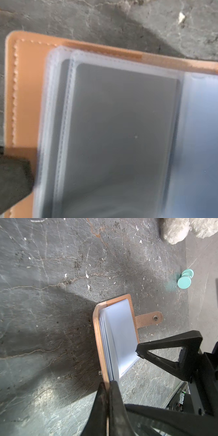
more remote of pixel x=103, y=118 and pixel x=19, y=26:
pixel x=19, y=26
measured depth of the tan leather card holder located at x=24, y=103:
94 mm
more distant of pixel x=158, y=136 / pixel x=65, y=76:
pixel x=158, y=136
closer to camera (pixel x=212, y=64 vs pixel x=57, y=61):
pixel x=57, y=61
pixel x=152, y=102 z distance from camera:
108 mm
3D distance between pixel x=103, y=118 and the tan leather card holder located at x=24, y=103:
33 mm
